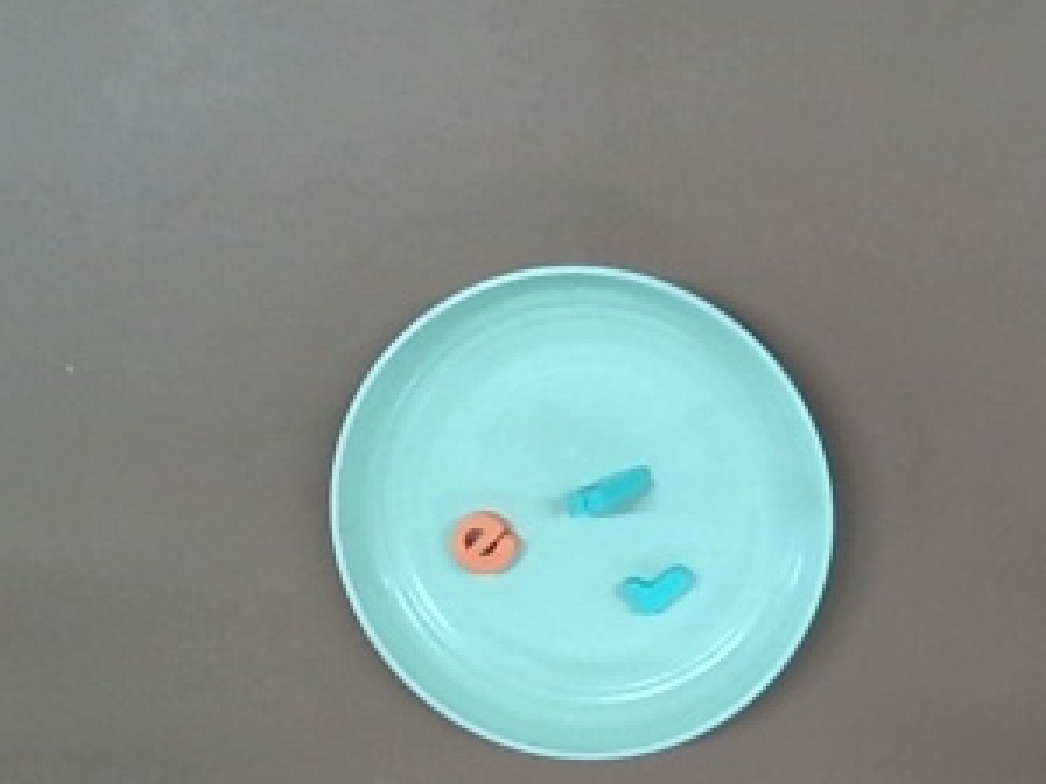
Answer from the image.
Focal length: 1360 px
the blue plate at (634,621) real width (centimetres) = 19.6
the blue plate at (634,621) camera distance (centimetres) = 55.9
